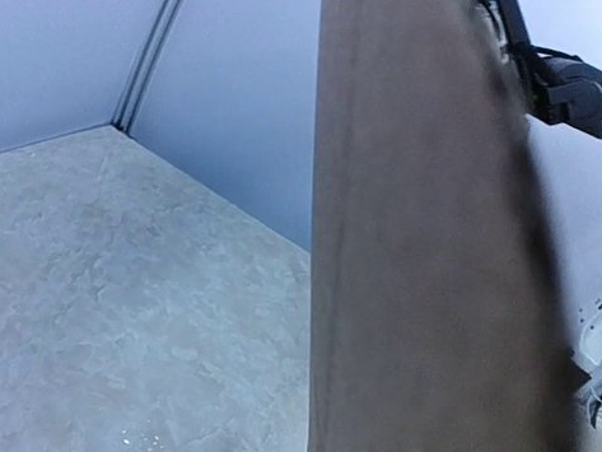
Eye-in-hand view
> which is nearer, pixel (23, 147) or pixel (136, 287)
pixel (136, 287)
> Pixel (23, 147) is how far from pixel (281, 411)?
about 489 mm
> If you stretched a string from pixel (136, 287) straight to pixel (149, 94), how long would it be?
about 444 mm
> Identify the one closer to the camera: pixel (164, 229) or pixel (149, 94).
pixel (164, 229)
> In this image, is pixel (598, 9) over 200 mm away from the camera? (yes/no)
yes
